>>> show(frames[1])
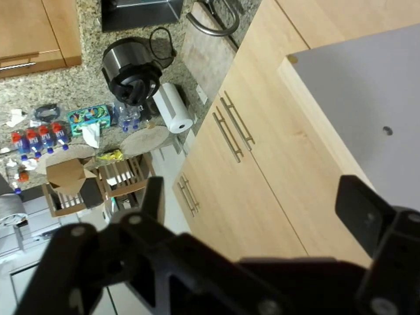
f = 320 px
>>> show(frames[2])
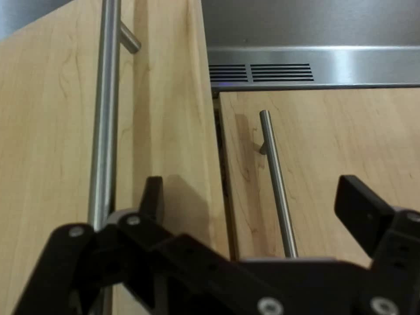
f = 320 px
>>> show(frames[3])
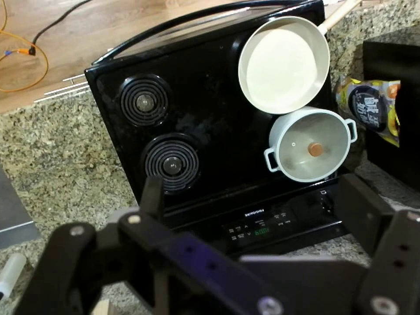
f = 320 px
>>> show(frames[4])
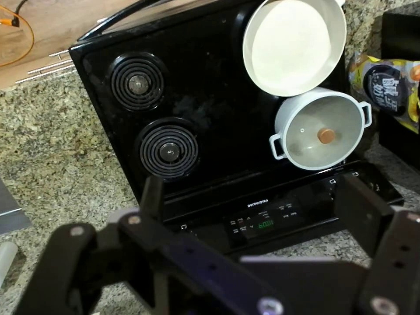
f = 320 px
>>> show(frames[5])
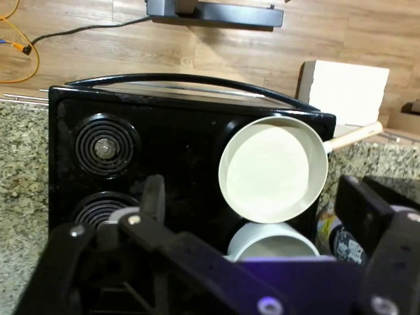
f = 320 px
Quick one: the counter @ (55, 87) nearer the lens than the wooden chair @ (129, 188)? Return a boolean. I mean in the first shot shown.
True

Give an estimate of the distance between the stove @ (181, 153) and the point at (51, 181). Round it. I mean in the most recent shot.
Measured point to point, the stove @ (181, 153) and the point at (51, 181) are 0.3 metres apart.

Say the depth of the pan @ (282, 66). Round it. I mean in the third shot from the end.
The camera is separated from the pan @ (282, 66) by 1.0 metres.

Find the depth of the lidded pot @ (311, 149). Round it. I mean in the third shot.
From where the picture was taken, the lidded pot @ (311, 149) is about 1.0 metres away.

